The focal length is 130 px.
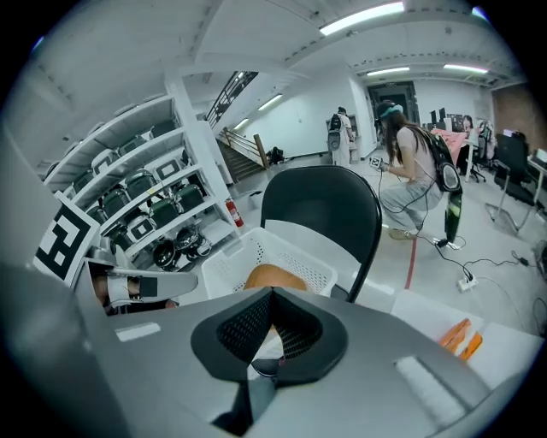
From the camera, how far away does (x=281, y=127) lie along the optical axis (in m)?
4.17

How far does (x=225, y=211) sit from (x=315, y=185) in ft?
4.45

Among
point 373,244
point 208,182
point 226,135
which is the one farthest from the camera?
point 226,135

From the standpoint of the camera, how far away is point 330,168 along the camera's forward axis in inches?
11.35

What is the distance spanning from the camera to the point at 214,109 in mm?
4342

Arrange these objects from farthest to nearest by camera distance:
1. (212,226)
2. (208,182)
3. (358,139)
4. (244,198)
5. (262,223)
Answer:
(358,139), (244,198), (212,226), (208,182), (262,223)

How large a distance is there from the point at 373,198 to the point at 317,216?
0.496ft

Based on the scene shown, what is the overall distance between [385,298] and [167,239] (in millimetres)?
2198

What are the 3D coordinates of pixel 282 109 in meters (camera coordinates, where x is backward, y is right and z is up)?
(-3.727, 0.298, 4.036)

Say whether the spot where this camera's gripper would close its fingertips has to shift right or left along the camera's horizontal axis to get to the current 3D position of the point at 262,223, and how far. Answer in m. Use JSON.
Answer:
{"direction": "left", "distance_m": 0.042}

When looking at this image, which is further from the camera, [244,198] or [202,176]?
[244,198]

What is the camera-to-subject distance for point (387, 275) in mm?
674

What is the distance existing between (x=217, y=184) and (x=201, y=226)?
0.72 metres

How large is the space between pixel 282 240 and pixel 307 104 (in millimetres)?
4709

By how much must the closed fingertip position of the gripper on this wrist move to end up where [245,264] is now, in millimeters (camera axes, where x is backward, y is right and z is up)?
(-383, -104, -110)

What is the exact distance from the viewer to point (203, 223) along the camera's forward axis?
6.227 ft

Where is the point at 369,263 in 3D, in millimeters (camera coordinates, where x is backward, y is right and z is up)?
(-227, 199, -83)

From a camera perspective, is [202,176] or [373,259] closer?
[373,259]

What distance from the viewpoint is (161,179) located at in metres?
1.03

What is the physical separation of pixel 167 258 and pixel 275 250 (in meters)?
1.48

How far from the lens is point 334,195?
0.943 feet

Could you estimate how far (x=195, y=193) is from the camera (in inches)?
50.38

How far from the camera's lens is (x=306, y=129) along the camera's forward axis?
3622 mm

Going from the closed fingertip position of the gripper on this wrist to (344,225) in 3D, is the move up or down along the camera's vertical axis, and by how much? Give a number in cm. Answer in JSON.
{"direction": "up", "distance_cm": 4.8}

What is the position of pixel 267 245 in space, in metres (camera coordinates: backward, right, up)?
(-0.492, -0.024, -0.084)

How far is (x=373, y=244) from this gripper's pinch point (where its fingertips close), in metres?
0.23

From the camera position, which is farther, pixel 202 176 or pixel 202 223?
pixel 202 223
